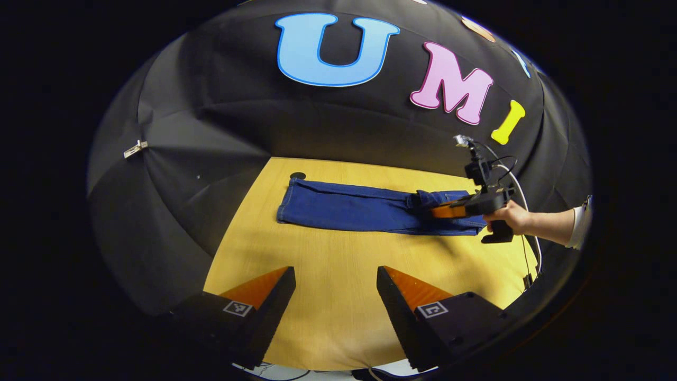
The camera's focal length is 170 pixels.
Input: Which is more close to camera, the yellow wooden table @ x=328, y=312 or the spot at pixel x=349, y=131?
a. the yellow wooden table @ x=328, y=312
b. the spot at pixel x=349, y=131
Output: a
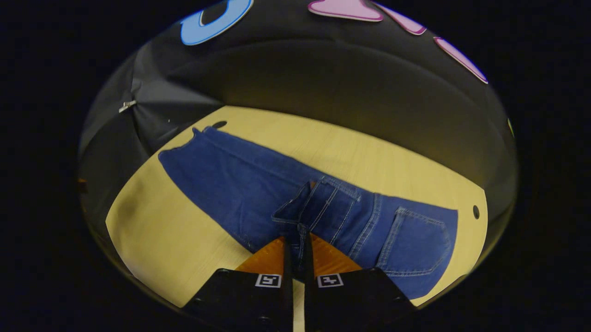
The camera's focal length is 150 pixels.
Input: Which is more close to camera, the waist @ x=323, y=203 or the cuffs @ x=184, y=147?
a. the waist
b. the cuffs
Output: a
